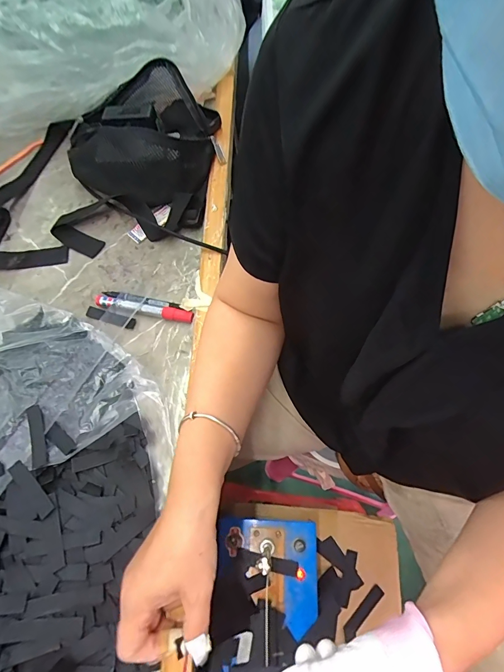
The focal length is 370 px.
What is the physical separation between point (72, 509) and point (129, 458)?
7.2cm

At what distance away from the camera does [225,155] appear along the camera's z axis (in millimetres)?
574

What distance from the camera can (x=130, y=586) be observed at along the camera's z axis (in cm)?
28.0

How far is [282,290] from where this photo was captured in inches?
12.85

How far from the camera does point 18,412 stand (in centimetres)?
42.6

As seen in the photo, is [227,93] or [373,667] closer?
[373,667]

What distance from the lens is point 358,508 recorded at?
37.81 inches

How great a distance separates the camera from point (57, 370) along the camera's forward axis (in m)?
0.458

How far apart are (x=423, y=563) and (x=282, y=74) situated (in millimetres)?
606

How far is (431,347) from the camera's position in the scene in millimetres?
237

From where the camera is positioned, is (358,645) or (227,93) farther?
(227,93)

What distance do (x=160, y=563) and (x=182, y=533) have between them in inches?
0.99

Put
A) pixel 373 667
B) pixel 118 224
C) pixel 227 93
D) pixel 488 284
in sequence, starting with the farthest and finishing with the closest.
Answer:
1. pixel 227 93
2. pixel 118 224
3. pixel 373 667
4. pixel 488 284

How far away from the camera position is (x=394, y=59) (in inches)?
6.93

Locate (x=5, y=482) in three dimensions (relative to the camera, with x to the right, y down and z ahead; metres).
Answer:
(-0.265, 0.158, 0.398)

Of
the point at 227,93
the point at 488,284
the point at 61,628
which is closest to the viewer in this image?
the point at 488,284

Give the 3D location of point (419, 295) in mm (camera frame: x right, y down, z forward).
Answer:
(100, -24, 221)

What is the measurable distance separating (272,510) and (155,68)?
70.2 cm

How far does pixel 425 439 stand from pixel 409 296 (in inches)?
4.98

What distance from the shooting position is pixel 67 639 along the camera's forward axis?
339 millimetres

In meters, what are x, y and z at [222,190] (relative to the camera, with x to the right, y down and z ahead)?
(-0.043, -0.215, 0.547)

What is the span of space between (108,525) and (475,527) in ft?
1.161

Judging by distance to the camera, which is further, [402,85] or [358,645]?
[358,645]
